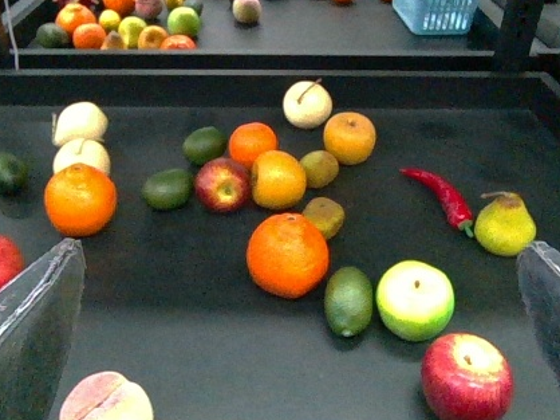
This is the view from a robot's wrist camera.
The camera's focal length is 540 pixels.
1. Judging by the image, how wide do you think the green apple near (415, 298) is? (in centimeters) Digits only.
8.2
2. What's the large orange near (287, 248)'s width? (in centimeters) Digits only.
9.6
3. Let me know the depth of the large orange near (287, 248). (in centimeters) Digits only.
61.7
